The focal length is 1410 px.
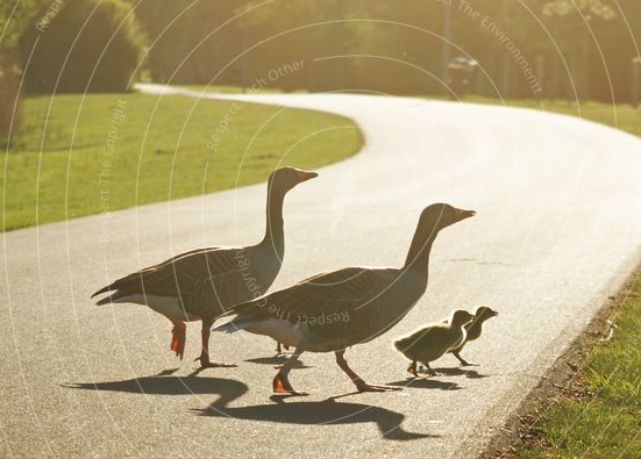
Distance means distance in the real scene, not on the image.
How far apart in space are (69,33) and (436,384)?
56.3 metres

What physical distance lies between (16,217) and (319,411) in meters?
15.0

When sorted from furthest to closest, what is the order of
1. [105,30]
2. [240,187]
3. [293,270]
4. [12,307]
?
[105,30] > [240,187] > [293,270] > [12,307]

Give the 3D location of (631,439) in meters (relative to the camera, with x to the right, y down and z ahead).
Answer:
(1.93, 1.31, 8.77)

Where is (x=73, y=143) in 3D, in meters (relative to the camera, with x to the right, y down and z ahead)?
(-7.50, -2.62, 43.13)

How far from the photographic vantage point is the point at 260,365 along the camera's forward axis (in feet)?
36.9

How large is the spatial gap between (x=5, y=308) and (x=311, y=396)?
5101 millimetres

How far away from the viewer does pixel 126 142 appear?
4320 cm

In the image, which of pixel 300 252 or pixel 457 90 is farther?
pixel 457 90

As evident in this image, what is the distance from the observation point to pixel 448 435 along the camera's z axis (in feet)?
28.8

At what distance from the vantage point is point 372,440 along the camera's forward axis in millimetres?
8540

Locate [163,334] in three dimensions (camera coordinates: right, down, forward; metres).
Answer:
(-1.40, 0.93, 12.61)

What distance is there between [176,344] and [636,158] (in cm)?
2807

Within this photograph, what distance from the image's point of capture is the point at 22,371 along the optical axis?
10.8 metres

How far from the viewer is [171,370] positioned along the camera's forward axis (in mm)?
10860

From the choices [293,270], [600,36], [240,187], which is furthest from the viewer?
[600,36]

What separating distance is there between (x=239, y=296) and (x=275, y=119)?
134 ft

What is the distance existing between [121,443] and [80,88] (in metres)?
65.5

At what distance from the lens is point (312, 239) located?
66.6ft

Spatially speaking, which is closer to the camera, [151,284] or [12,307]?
[151,284]

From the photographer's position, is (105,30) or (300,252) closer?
(300,252)

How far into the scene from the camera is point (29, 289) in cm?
1531

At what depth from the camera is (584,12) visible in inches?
2919
